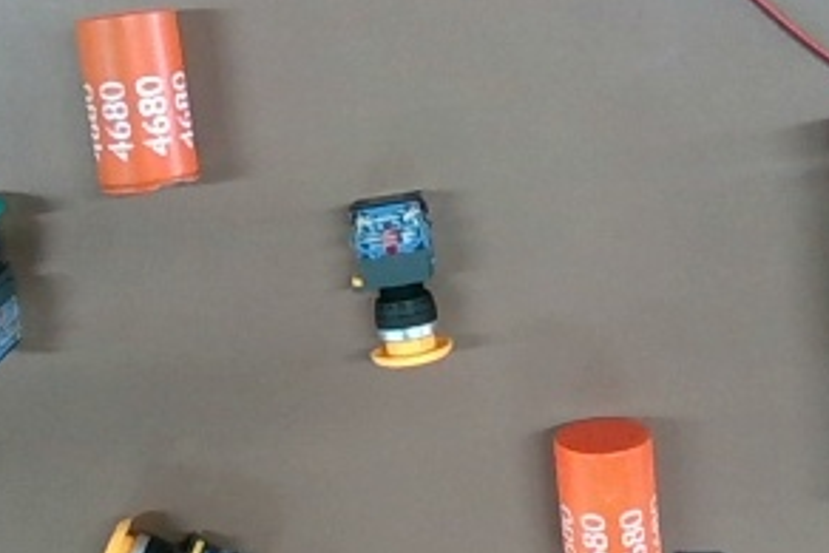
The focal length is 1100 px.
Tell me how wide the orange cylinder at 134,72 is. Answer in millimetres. approx. 46 mm
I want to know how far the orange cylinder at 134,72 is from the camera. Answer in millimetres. approx. 486 mm
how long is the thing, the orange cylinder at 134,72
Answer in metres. approx. 0.078 m
